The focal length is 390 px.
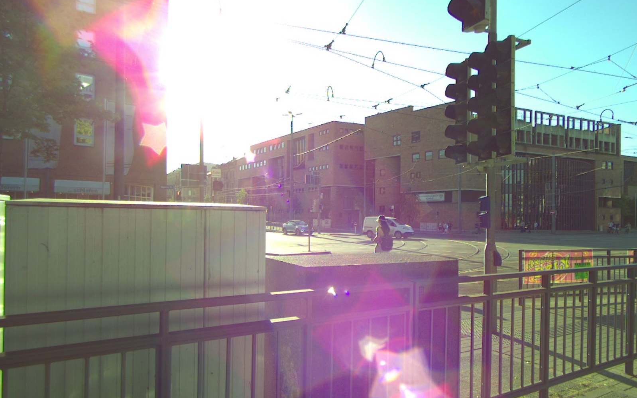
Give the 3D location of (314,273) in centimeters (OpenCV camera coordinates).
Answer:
(-12, 202, 1100)

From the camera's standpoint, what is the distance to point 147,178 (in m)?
26.5

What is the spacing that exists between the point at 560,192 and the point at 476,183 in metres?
15.9

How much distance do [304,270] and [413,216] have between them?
60.4 meters

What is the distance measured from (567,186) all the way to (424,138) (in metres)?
25.5

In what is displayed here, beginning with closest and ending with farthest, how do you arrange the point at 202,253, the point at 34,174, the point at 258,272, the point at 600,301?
the point at 600,301
the point at 258,272
the point at 202,253
the point at 34,174

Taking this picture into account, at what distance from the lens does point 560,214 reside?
6846 cm

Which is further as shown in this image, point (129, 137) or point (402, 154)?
point (402, 154)

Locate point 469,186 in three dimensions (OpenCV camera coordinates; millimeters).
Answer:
(23924, -1941, 63980)

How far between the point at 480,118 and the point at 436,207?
2243 inches

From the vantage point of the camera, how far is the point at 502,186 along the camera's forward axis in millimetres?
67159

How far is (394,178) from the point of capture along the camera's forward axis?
74.5m

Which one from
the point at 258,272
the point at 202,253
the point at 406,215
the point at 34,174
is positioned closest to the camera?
the point at 258,272

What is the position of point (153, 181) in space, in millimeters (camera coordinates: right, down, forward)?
(-11486, -1183, 26735)

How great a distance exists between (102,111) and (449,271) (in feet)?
40.9

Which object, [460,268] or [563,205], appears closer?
[460,268]

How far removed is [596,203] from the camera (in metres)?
77.8

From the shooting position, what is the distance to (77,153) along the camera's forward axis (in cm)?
2436

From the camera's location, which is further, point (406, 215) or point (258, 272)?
point (406, 215)

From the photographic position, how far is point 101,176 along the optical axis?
25.1 meters

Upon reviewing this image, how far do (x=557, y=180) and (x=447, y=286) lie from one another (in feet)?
230

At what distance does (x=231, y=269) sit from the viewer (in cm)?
1155

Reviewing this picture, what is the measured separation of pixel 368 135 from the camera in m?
77.8
